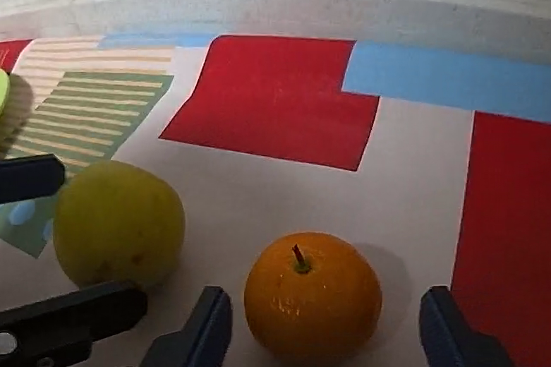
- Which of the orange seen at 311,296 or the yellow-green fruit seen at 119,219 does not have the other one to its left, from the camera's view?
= the yellow-green fruit
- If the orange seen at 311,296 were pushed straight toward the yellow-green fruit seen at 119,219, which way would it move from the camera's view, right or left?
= left
